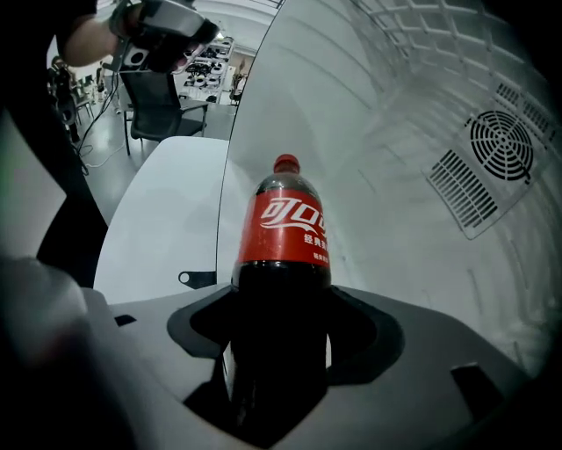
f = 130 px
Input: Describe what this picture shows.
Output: A wrist-style fisheye view shows a gripper around a dark soda bottle with a red label and cap, beside a white ribbed interior with a vent, with an office chair and a person's arm in the room behind.
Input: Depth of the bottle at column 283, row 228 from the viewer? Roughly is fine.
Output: 10 centimeters
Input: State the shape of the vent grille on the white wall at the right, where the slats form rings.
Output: Round
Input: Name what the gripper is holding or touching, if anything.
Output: A cola bottle with a red label
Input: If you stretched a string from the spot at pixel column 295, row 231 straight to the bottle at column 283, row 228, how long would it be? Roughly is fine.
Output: 1 centimeter
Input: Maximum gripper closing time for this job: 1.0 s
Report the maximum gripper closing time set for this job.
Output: 1.0 s
